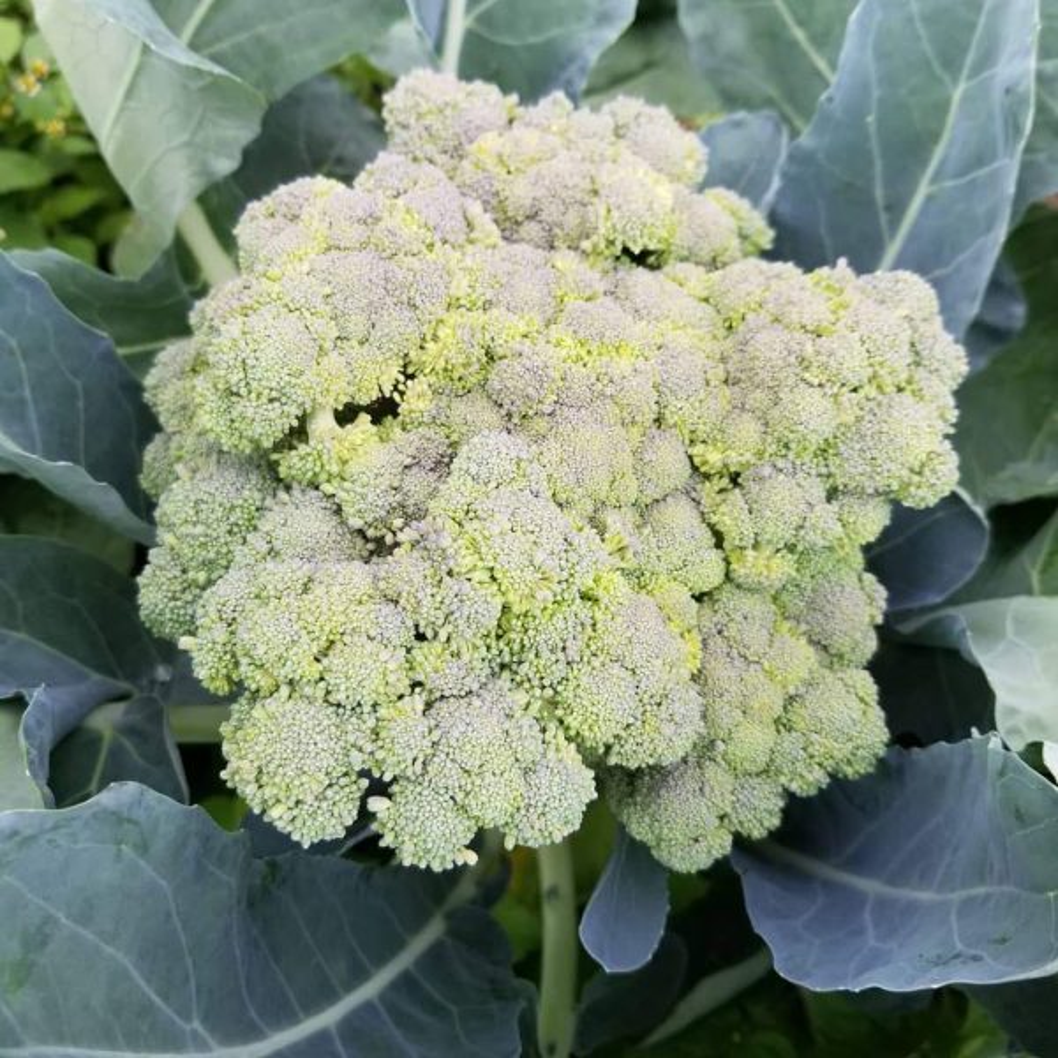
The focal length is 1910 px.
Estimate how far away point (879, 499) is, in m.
0.414
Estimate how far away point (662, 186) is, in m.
0.426
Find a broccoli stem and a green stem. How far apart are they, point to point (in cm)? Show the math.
Broccoli stem: at (205, 245), depth ≈ 49.5 cm
Green stem: at (711, 995), depth ≈ 47.9 cm
Gap in the image plane ≈ 23.1 cm
Depth gap = 49.5 − 47.9 = 1.6 cm
Distance = √(gap in the image plane² + depth gap²) = √(23.1² + 1.6²) = 23.2 cm
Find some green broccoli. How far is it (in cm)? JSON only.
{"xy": [536, 489], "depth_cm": 38.7}
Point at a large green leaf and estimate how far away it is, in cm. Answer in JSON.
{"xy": [119, 298], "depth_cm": 47.2}
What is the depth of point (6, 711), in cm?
41.2
